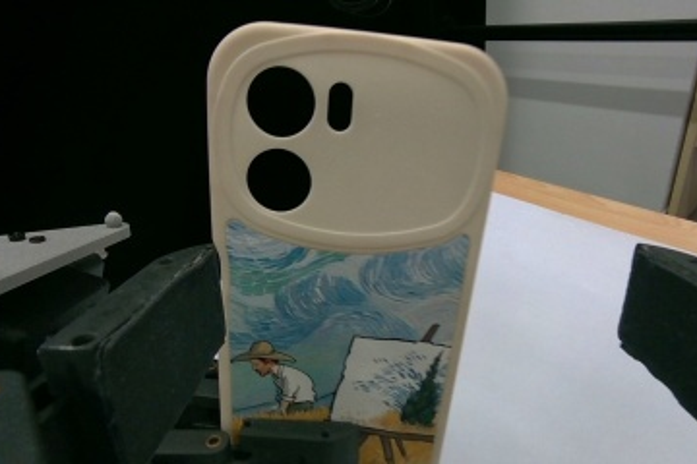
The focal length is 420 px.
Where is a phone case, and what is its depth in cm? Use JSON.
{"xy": [359, 115], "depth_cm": 11.5}
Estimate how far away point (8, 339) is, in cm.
12.8
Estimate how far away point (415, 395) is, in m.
0.146
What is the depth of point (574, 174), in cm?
158.4
